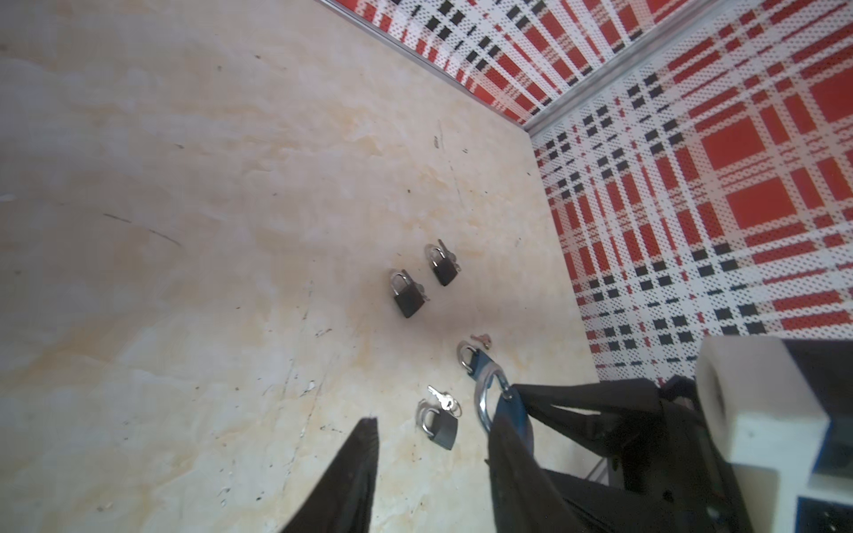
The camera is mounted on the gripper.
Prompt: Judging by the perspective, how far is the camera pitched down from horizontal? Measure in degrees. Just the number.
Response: 45

